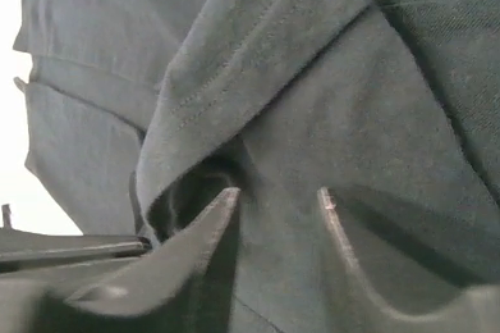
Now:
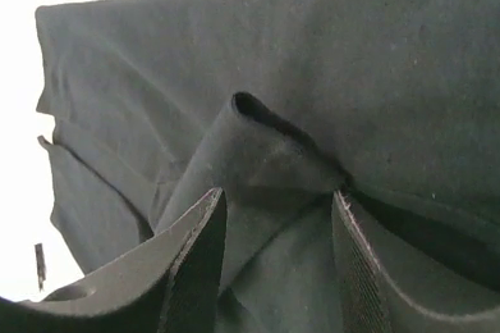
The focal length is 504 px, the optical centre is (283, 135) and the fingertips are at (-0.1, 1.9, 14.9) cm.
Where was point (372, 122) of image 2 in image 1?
out of view
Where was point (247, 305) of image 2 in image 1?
[268, 174]
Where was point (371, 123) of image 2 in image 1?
out of view
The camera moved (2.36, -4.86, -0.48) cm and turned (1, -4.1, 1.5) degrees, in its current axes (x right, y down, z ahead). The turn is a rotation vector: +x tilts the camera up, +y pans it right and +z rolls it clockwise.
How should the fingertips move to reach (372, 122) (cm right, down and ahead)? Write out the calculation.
In image 1: out of view, so can't triangulate
Depth ~ 13.1 cm
Right of the camera = (x - centre x) * depth / focal length = (372 - 283) * 13.1 / 504 = 2.3 cm
Down from the camera = (y - centre y) * depth / focal length = (122 - 135) * 13.1 / 504 = -0.3 cm
Offset = (right, down, depth) - fingertips = (2.3, -0.3, 13.1) - (-0.1, 1.9, 14.9) = (2.4, -2.2, -1.8) cm
Is that point where the fingertips would close? no
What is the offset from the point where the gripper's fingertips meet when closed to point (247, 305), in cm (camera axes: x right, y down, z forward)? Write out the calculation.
In image 1: (268, 174)
Lens distortion: small
Corrected for the turn = (268, 174) rotated by (-1, 4.1, -1.5) degrees = (305, 183)
Shift in y = 183 - 305 = -122 px
Pixels from centre = 183 - 135 = 48 px
Depth = (focal length * move down - pixels from centre * move ahead) / shift = (504 * (-4.86) - 48 * (-0.48)) / (-122) = (-2449.44 - (-23.04)) / (-122) = -2426.4 / (-122) = 19.9 cm
Right of the camera = (x - centre x) * depth / focal length = (247 - 283) * 19.9 / 504 = -1.4 cm
Down from the camera = (y - centre y) * depth / focal length = (305 - 135) * 19.9 / 504 = 6.7 cm
Offset = (right, down, depth) - fingertips = (-1.4, 6.7, 19.9) - (-0.1, 1.9, 14.9) = (-1.3, 4.8, 5.0) cm
Is that point where the fingertips would close? no
